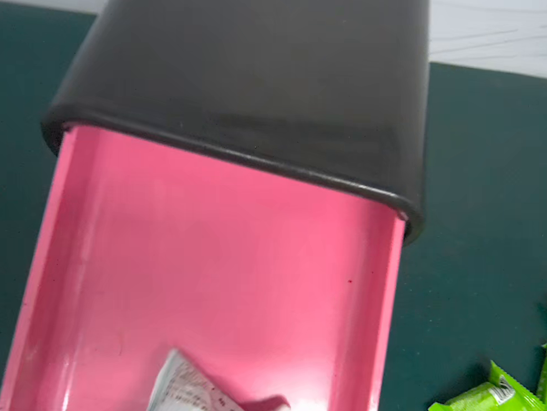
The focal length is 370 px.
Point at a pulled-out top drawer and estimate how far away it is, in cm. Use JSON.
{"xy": [208, 264], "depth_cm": 20.6}
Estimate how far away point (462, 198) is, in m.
0.416
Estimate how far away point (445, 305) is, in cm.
36.3
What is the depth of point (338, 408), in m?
0.202
